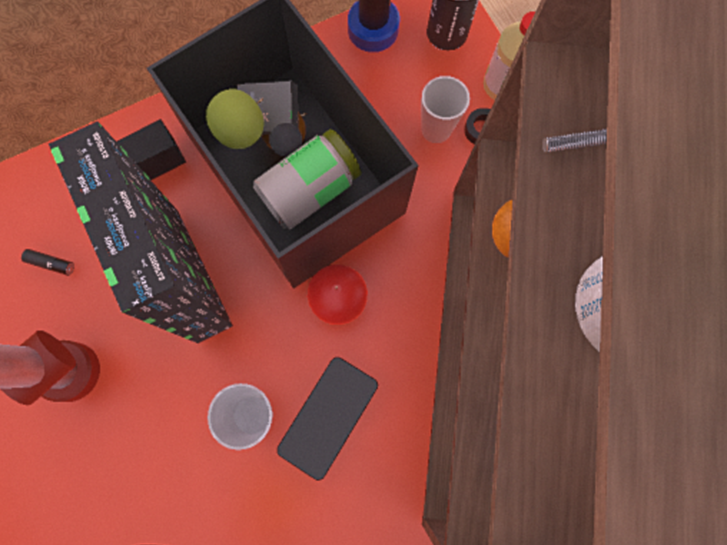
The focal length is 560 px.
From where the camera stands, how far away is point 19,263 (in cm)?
81.0

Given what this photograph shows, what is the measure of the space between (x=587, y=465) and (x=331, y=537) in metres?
0.435

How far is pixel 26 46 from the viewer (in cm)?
104.0

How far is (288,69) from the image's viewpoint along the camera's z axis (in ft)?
2.894

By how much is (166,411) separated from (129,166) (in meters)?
0.342

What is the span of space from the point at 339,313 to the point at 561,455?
0.379m

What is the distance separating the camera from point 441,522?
70.8 cm

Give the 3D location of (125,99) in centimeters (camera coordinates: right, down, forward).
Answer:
(-55.4, -40.3, 129.8)

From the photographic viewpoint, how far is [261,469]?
75.0 centimetres

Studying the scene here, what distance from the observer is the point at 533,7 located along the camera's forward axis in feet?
5.647

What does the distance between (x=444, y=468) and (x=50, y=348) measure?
520mm

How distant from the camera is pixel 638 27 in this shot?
0.287 meters

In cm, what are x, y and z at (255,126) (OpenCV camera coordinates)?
(-13.8, -18.6, 71.6)

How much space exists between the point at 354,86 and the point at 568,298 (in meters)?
0.397

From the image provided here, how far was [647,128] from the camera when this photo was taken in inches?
10.79

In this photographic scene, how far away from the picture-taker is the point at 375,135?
0.729 meters

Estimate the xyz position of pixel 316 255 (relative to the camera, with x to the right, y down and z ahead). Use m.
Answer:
(-0.061, -0.022, 0.733)

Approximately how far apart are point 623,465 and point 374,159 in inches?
24.27
